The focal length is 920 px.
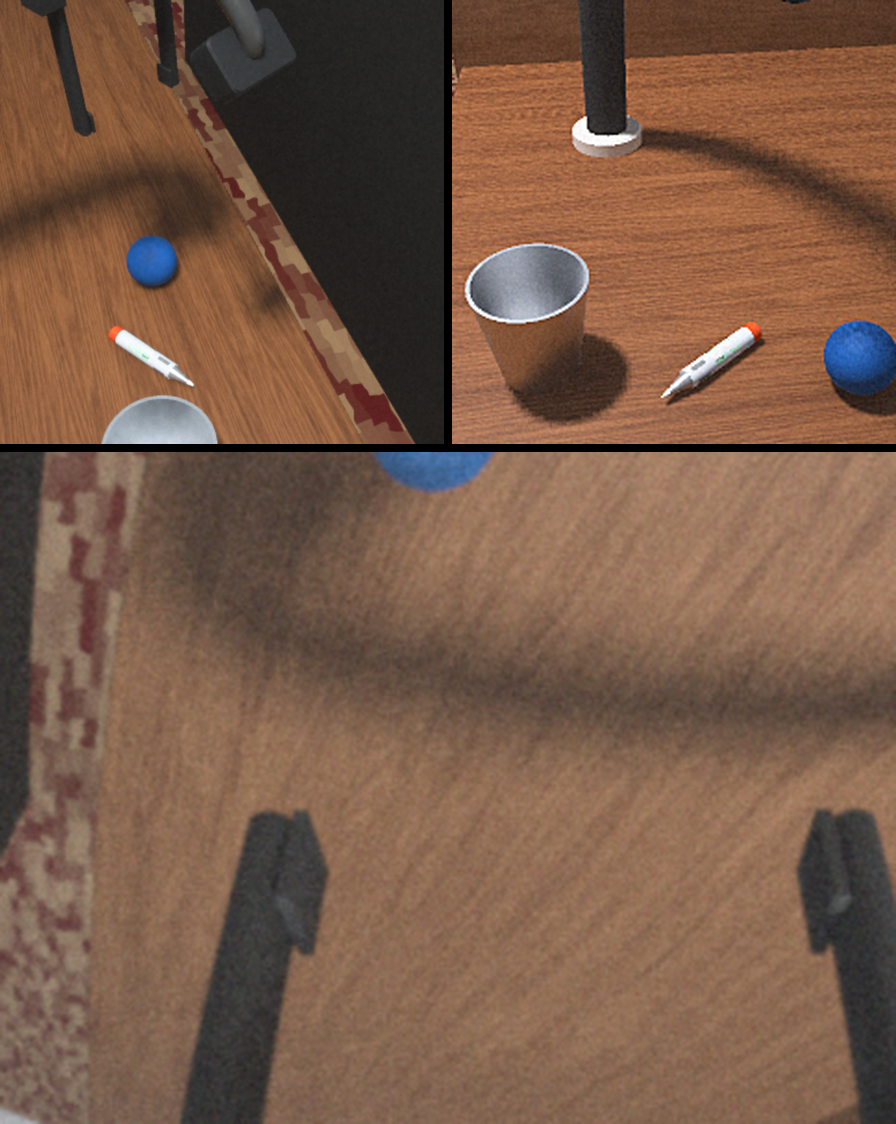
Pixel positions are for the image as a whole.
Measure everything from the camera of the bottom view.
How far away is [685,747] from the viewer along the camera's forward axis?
0.55m

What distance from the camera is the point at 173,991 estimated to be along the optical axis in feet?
3.03

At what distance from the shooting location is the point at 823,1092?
0.94m

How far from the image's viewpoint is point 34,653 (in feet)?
4.88

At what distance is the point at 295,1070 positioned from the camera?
3.425 ft
